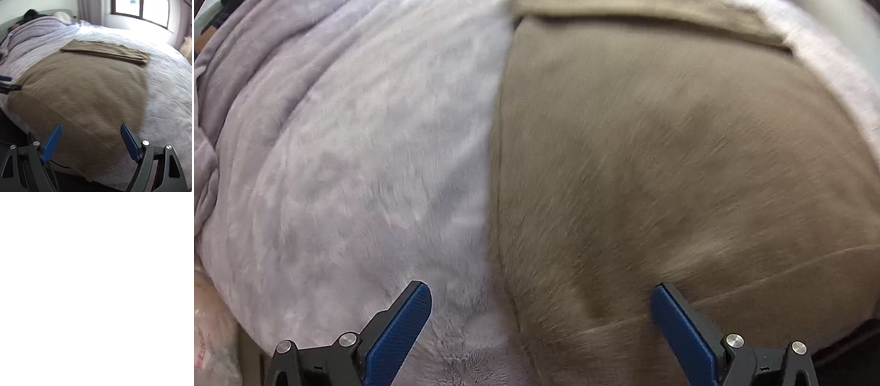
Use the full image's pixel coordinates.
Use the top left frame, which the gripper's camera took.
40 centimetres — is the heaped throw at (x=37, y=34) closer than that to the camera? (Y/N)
N
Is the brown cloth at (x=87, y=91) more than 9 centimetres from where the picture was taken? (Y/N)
Y
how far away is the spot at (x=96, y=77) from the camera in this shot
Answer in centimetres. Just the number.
21.6
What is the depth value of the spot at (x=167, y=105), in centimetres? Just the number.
16.1
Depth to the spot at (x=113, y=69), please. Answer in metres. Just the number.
0.246
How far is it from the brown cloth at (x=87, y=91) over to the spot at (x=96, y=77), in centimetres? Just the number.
4.9
